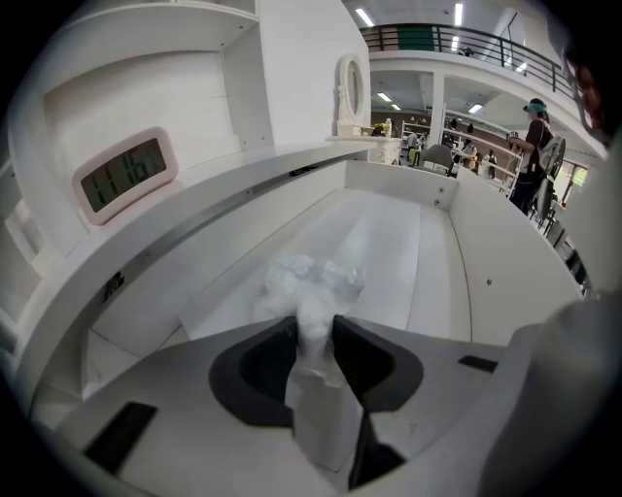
Prompt: In this picture, how far from the camera is the crumpled white wad @ (309, 290)?
A) 21.9 centimetres
B) 10.9 centimetres
Response: B

Prompt: Report the depth value at the spot at (224, 326).
A) 23.3 centimetres
B) 47.1 centimetres
C) 11.5 centimetres
Response: C

Prompt: How far is the spot at (398, 179) from me, looking through this camera?
A) 14.5 centimetres
B) 6.7 centimetres
C) 3.1 centimetres
D) 31.5 centimetres
Response: D

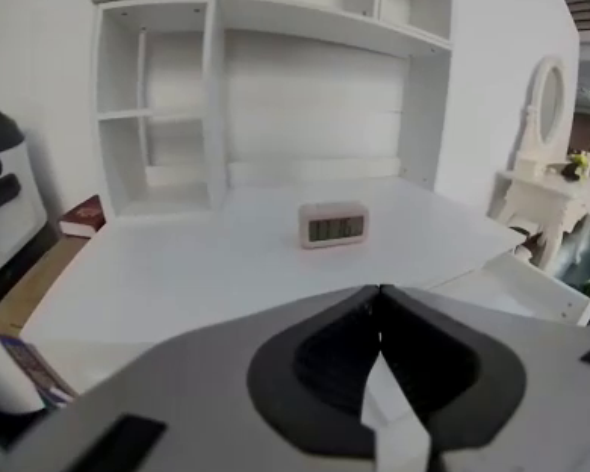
Prompt: In this picture, how far from the camera is the small clock @ (335, 227)?
A) 79.0 centimetres
B) 24.4 centimetres
C) 43.9 centimetres
D) 142.1 centimetres
Response: C

Prompt: Report the depth value at the spot at (428, 44).
A) 25.1 centimetres
B) 44.7 centimetres
C) 79.4 centimetres
Response: B

Prompt: How far is the spot at (259, 273) from me, looking through this camera?
A) 41.1 centimetres
B) 12.7 centimetres
C) 7.1 centimetres
D) 22.9 centimetres
Response: A

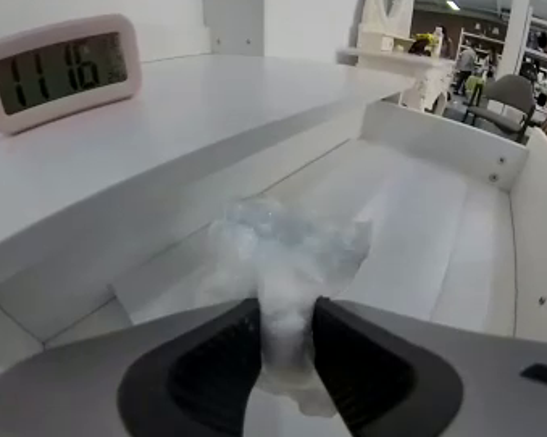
Prompt: In this picture, how far from the camera is the open white desk drawer @ (497, 241)?
A) 22.4 centimetres
B) 42.3 centimetres
Response: A

Prompt: Report the depth value at the spot at (244, 113).
A) 14.7 centimetres
B) 21.4 centimetres
C) 10.1 centimetres
D) 7.0 centimetres
Response: A

Prompt: How far is the spot at (131, 26) from me, looking through this camera?
A) 15.6 centimetres
B) 1.6 centimetres
C) 7.3 centimetres
D) 3.4 centimetres
Response: A

